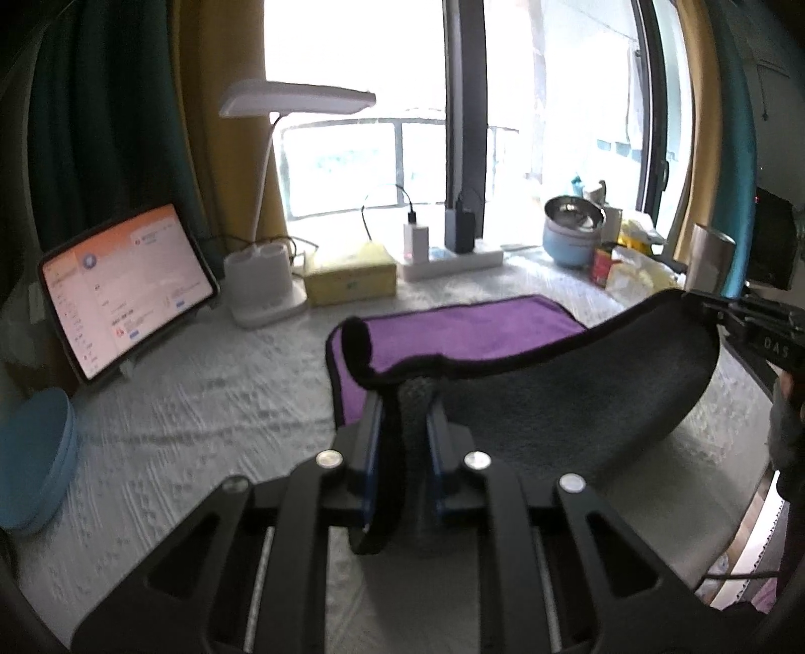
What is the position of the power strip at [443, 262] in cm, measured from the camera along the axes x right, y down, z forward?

(6.7, -9.8, 47.1)

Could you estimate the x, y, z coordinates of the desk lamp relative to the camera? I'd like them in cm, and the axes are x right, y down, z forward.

(-18.6, -4.5, 38.3)

